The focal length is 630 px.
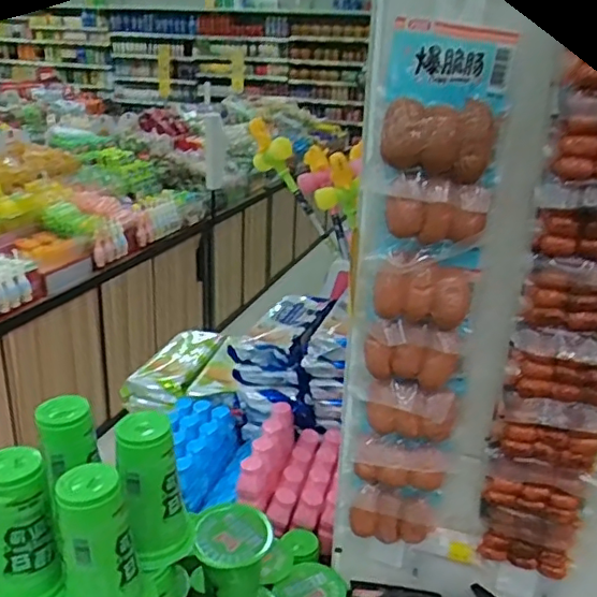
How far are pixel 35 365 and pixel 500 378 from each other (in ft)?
5.971

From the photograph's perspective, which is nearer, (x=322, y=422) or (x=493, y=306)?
(x=493, y=306)

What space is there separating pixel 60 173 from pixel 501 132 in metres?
2.415

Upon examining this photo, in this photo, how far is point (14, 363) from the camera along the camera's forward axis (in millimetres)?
1987

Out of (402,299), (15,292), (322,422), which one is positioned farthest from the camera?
(15,292)

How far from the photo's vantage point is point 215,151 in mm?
2797

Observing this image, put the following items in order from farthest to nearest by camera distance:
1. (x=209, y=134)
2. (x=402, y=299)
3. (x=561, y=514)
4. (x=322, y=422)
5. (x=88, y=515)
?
(x=209, y=134), (x=322, y=422), (x=561, y=514), (x=402, y=299), (x=88, y=515)

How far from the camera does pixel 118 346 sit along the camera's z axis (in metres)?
2.526

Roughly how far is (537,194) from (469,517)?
1.185ft

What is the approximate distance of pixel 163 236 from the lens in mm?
2660

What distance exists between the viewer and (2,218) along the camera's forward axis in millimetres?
2234

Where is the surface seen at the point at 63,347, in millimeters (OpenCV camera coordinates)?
(-830, 173, 2222)

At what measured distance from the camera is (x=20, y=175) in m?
2.499

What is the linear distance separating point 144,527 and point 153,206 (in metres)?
2.060

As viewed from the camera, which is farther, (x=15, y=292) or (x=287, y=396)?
(x=15, y=292)

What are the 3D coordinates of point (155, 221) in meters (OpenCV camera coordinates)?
(-0.587, -0.315, 2.574)

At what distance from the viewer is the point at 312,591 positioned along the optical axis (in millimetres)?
765

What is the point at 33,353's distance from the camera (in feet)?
6.779

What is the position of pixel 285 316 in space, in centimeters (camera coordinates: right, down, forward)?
(-2.4, 3.2, 113.3)

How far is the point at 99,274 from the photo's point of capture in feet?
7.596

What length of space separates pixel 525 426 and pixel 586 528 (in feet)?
0.458

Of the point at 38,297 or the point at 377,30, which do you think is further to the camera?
the point at 38,297

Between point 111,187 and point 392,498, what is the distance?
226.7 centimetres
